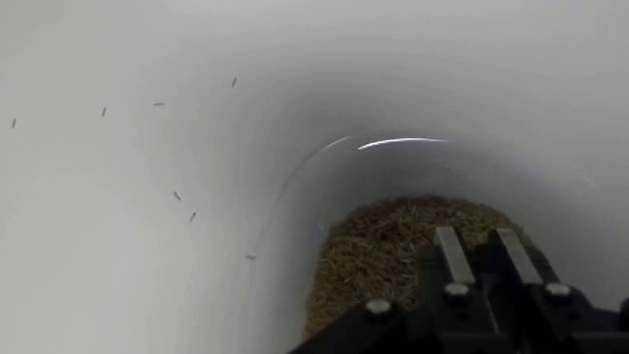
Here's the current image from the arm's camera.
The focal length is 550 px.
Measured from the camera, the closer of the spot at pixel column 30, row 353 and the spot at pixel column 350, row 4 is the spot at pixel column 30, row 353.
The z-distance from the camera to the spot at pixel column 149, row 82 is 42 cm.
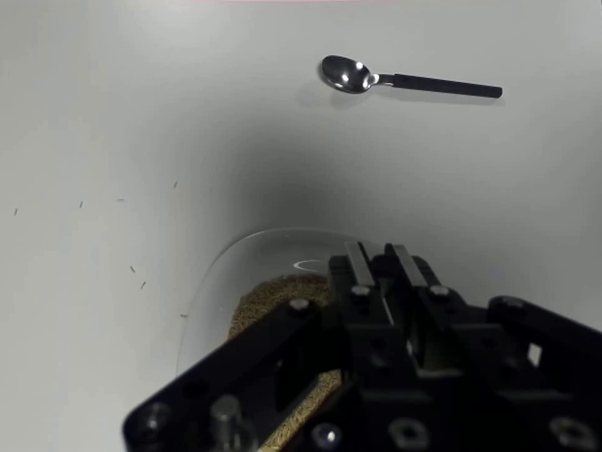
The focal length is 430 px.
Measured from the camera, the closer of the spot at pixel column 214, row 390 and the spot at pixel column 126, row 61 is the spot at pixel column 214, row 390.
The z-distance from the camera to the spot at pixel column 269, row 171 is 43 cm.
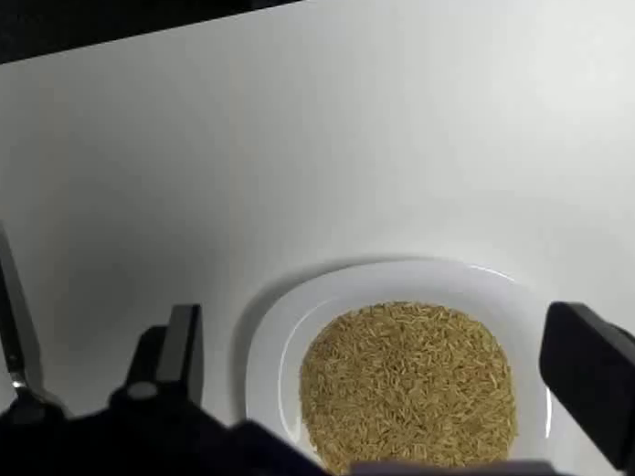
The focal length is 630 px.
The z-distance from the camera to the spot at pixel column 276, row 235 is 45 cm.
